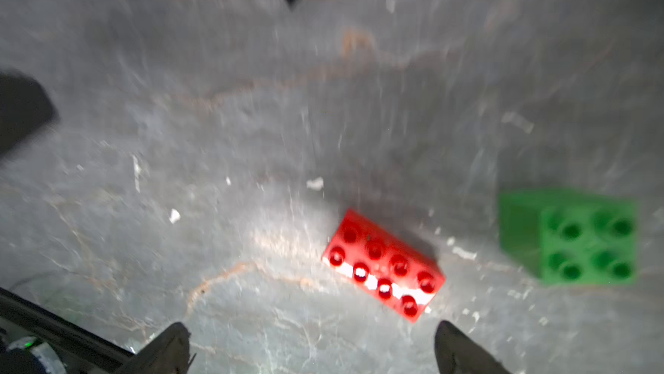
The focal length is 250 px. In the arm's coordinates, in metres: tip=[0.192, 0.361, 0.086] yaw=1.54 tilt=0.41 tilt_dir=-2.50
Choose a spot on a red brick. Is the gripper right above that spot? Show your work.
Red brick: at (384, 264)
Going straight down, the gripper lands at: (338, 269)
Gap right in the picture ≈ 0.026 m
Gap up in the picture ≈ 0.004 m
Picture right, in the arm's axes = (cos(yaw), sin(yaw)) = (cos(1.54), sin(1.54)) = (0.031, 1.000)
Picture up, in the arm's axes = (-sin(yaw), cos(yaw)) = (-1.000, 0.031)
Move = gap right × picture right + gap up × picture up = 0.026 × (0.031, 1.000) + 0.004 × (-1.000, 0.031) = (-0.003, 0.026) m
Goal = tip + move = (0.192, 0.361) + (-0.003, 0.026) = (0.189, 0.387) m
Length of the move = √((-0.003)² + 0.026²) = 0.026 m
Lined up (within 0.02 m)? 0.026 ≥ 0.02, so no
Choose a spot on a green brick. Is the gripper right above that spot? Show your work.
Green brick: at (578, 234)
Going straight down, the gripper lands at: (338, 269)
Gap right in the picture ≈ 0.104 m
Gap up in the picture ≈ 0.031 m
Picture right, in the arm's axes = (cos(yaw), sin(yaw)) = (cos(1.54), sin(1.54)) = (0.031, 1.000)
Picture up, in the arm's axes = (-sin(yaw), cos(yaw)) = (-1.000, 0.031)
Move = gap right × picture right + gap up × picture up = 0.104 × (0.031, 1.000) + 0.031 × (-1.000, 0.031) = (-0.028, 0.105) m
Goal = tip + move = (0.192, 0.361) + (-0.028, 0.105) = (0.164, 0.466) m
Length of the move = √((-0.028)² + 0.105²) = 0.109 m
Lined up (within 0.02 m)? 0.109 ≥ 0.02, so no
